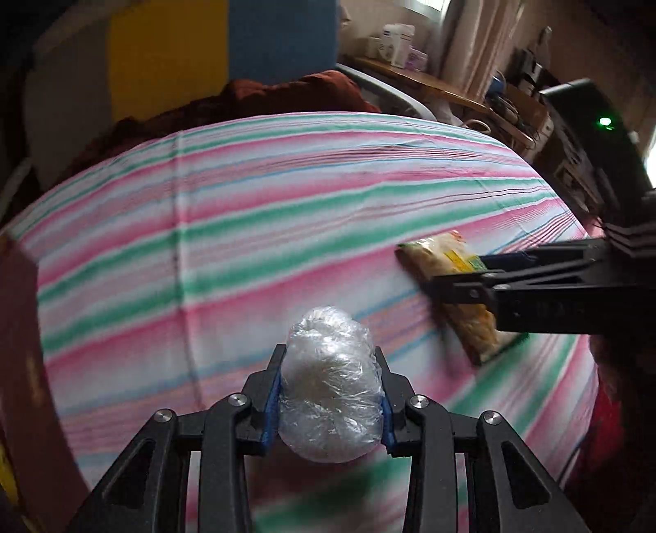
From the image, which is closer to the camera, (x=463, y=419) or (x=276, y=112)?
(x=463, y=419)

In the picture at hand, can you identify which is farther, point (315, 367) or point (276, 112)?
point (276, 112)

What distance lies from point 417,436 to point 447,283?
10.9 centimetres

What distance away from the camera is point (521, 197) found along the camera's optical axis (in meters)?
0.31

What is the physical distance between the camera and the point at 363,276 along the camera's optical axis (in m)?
0.16

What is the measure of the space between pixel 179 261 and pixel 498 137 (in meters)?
1.96

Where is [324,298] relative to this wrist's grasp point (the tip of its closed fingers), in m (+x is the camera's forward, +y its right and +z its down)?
(0.019, -0.001, -0.028)

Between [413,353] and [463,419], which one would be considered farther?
[413,353]

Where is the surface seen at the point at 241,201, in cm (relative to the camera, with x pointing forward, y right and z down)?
(18.3, -6.7, -6.7)

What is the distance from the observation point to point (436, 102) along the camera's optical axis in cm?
74.1

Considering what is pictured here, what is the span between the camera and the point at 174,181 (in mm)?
187

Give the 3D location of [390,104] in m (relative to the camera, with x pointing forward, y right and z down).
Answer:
(0.533, 0.172, -0.490)

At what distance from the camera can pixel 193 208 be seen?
0.17 m

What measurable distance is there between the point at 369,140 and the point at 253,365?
0.948 feet

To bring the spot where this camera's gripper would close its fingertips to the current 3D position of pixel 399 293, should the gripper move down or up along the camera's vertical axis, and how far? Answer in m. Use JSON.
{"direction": "up", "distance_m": 0.030}

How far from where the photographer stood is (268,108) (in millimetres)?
373

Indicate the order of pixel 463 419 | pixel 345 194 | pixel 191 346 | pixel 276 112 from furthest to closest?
pixel 276 112 → pixel 345 194 → pixel 191 346 → pixel 463 419

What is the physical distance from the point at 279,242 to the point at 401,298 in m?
0.09

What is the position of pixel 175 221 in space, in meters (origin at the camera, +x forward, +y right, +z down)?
(0.163, -0.115, -0.050)

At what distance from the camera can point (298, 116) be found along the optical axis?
0.29 meters

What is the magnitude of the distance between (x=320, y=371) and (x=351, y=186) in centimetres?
17.7

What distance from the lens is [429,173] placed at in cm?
26.1

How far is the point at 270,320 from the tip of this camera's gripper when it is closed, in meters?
0.04

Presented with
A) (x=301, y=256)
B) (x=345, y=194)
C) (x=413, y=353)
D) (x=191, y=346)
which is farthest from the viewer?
(x=345, y=194)

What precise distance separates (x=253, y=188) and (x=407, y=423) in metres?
0.20

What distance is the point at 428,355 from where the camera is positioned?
0.459 ft

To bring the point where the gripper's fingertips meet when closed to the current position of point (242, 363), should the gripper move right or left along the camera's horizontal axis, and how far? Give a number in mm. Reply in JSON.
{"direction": "left", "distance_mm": 43}
